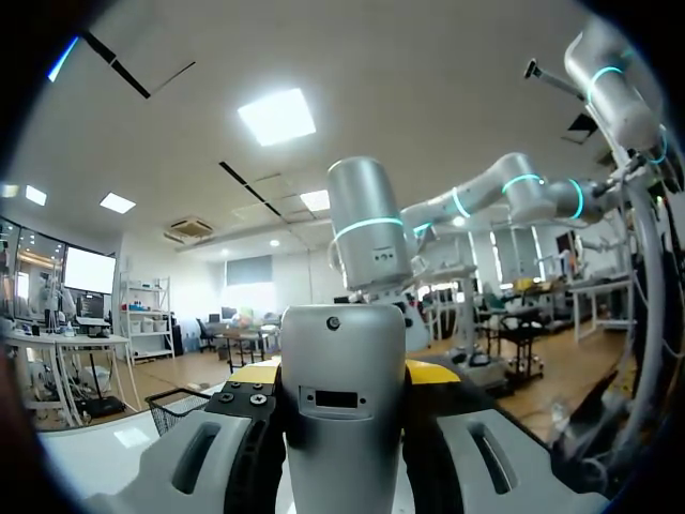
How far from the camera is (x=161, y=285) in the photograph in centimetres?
383.9

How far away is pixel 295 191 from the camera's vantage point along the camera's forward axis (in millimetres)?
3125

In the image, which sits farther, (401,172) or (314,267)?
(314,267)

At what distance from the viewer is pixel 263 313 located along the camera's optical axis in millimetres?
5095

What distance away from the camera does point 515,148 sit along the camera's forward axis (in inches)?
82.33

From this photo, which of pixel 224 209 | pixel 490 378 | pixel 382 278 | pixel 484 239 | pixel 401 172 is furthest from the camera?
pixel 484 239

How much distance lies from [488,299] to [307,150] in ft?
8.513

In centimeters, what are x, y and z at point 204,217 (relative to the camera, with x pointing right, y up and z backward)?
(-252.9, 83.4, -338.4)

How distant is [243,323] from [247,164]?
5.939 ft

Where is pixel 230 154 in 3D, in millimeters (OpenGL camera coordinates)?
(-1300, 1223, -2058)

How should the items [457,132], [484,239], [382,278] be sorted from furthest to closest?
[484,239]
[457,132]
[382,278]

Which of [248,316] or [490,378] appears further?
[248,316]

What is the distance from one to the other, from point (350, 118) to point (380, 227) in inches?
81.96

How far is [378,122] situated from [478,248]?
14.350 feet

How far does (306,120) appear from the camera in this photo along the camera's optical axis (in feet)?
5.743

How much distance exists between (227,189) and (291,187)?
929 millimetres

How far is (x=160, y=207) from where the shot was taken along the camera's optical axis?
8.555 feet

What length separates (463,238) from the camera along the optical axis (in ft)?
16.692

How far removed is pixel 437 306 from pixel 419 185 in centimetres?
275.6

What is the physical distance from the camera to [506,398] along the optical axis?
4.234 feet

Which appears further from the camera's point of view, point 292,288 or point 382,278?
point 292,288

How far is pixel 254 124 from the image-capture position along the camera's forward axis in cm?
165.3

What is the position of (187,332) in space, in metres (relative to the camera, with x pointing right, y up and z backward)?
(-3.851, -1.626, -4.294)
